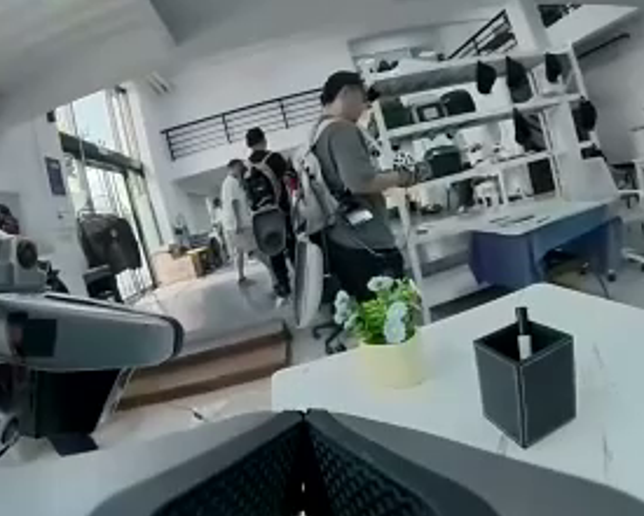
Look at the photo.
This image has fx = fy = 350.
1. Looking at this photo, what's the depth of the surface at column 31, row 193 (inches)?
117.9 in
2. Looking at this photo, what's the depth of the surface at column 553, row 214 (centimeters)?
187.9 cm
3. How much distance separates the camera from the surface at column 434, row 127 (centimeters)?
251.4 cm
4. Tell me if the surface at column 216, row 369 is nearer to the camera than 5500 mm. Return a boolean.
True
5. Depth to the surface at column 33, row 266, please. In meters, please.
0.195 m
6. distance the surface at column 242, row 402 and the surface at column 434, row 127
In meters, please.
2.357 m
